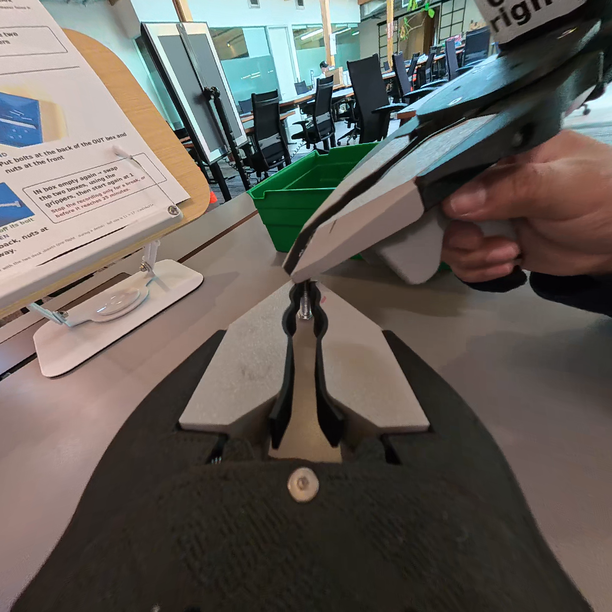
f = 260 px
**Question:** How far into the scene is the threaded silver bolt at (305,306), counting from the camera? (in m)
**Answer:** 0.141 m

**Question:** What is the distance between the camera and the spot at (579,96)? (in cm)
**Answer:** 10.0 cm

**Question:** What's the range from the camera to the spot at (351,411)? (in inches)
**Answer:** 2.7 in

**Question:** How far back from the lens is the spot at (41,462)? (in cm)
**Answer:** 22.4 cm

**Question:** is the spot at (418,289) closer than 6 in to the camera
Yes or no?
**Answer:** no

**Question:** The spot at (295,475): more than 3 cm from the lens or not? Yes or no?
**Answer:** yes

